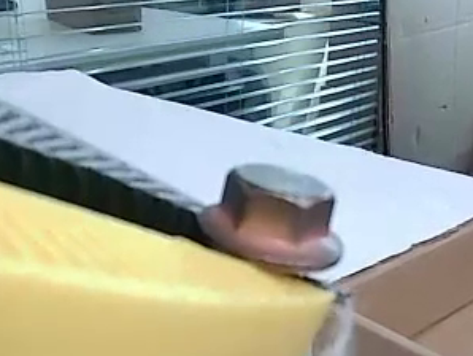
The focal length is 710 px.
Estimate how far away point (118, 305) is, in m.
0.070
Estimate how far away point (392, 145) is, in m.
1.613
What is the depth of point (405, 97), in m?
1.590
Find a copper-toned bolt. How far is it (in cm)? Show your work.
Location: (272, 213)
Opposite edges: (223, 200), (335, 235)
Size in the image = sqrt((335 - 223)^2 + (235 - 200)^2) = 117 px
Real size: about 1.7 cm
Depth = focal length * real size / size in the image = 710 * 1.7 / 117 = 10.3 cm
